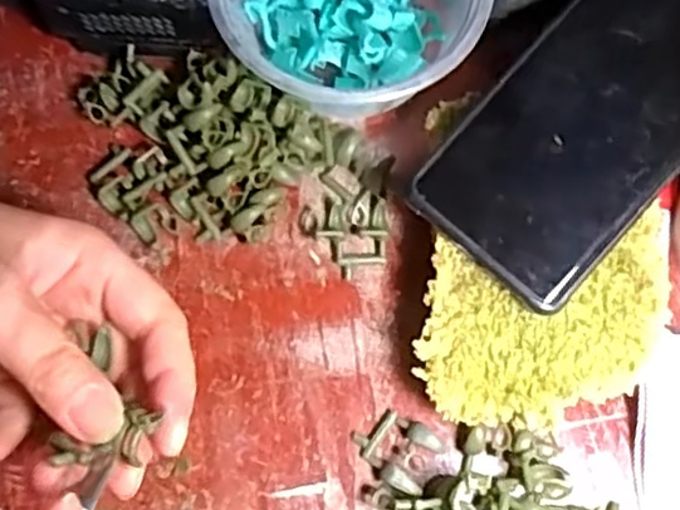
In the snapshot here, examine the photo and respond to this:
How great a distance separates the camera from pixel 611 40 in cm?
30.1

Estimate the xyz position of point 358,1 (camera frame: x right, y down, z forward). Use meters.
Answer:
(0.008, -0.110, 0.333)

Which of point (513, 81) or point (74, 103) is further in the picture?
point (74, 103)

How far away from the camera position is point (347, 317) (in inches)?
13.41

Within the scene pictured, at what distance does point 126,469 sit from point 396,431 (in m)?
0.117

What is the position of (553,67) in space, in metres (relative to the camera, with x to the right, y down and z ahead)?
(0.085, -0.074, 0.303)

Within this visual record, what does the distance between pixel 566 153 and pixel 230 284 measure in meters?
0.152

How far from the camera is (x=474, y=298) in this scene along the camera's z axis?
0.306m

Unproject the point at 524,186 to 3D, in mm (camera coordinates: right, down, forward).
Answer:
(72, -27, 299)

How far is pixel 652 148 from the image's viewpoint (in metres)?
0.293

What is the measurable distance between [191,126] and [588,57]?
16.6cm

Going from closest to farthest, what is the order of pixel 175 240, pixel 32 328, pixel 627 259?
pixel 32 328, pixel 627 259, pixel 175 240

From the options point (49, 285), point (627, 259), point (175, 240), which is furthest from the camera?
point (175, 240)

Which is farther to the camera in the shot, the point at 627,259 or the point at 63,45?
the point at 63,45

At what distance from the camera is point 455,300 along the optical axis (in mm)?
305

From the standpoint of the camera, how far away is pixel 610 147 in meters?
0.296

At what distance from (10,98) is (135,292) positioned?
14.4 centimetres

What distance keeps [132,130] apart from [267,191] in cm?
7.4

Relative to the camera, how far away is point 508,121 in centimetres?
30.3

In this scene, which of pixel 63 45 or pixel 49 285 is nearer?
pixel 49 285

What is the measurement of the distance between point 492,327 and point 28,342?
16.6cm

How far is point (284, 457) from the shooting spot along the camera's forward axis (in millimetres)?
326

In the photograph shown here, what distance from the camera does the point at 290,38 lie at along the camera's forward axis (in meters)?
0.346
